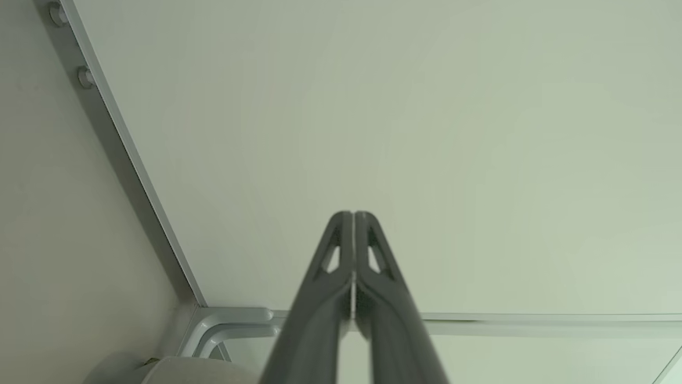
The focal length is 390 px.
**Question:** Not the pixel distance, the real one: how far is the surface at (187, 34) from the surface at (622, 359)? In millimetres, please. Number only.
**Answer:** 1122

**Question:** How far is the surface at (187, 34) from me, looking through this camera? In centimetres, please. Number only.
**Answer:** 55.3

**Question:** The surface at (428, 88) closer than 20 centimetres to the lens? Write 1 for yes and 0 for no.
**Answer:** 0

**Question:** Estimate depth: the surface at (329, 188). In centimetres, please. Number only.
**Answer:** 68.6

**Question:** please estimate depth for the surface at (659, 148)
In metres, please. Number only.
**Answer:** 0.570

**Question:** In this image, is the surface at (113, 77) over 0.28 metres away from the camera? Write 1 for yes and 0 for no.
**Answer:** 1

